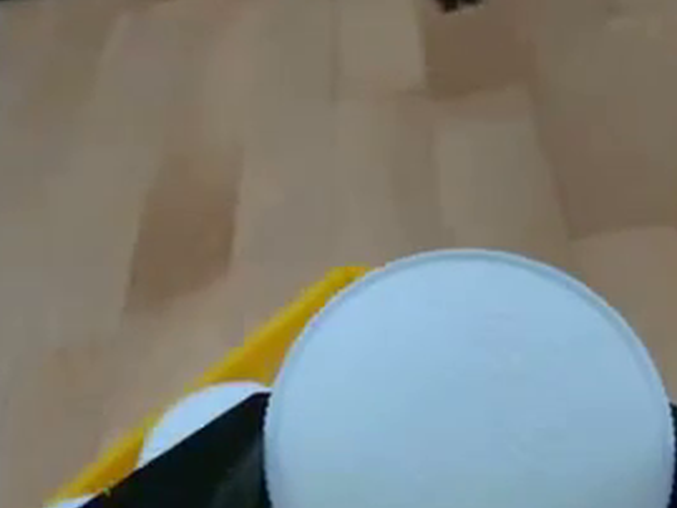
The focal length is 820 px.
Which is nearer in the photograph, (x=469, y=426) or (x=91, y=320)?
(x=469, y=426)

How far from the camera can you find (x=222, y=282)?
0.34 meters

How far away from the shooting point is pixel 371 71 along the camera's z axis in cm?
42.0

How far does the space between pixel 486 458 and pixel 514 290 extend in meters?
0.02

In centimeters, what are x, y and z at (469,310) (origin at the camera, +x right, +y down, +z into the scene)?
(1.4, 0.6, 8.4)

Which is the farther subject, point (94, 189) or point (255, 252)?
point (94, 189)

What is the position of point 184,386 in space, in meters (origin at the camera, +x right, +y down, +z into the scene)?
(-0.058, 0.051, 0.314)

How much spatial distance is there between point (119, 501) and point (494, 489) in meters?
0.04

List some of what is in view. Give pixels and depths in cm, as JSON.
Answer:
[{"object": "cap", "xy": [471, 484], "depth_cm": 7.8}]

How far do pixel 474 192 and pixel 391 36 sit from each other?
0.13 m

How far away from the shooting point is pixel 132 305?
34.9cm

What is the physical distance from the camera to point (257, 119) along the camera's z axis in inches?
16.40

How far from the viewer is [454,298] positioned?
0.277 feet

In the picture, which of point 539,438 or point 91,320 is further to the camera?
point 91,320

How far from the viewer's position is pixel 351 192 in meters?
0.36

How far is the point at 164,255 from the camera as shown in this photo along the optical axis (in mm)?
366

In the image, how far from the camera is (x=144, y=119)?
44.0cm

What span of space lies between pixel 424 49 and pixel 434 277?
35.6 cm
